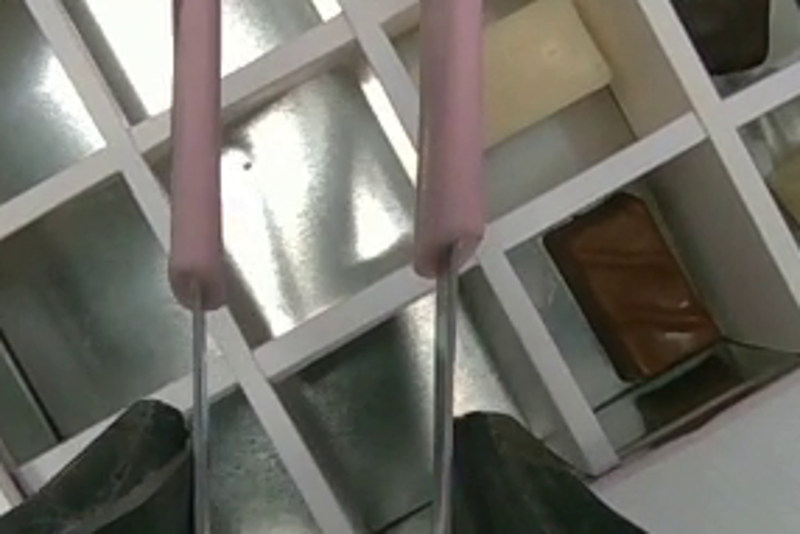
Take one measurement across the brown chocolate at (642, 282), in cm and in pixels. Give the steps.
Real size: about 2.2 cm
Endpoints: (584, 316), (679, 262)
Size in the image = sqrt((679 - 584)^2 + (316 - 262)^2) = 109 px
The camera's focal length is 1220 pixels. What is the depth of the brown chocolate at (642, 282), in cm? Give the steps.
Depth = focal length * real size / size in the image = 1220 * 2.2 / 109 = 24.6 cm
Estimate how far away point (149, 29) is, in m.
0.254
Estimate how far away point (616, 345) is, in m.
0.248
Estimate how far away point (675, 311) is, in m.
0.244
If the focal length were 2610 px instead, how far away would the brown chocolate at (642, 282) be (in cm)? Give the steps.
Depth = focal length * real size / size in the image = 2610 * 2.2 / 109 = 52.7 cm
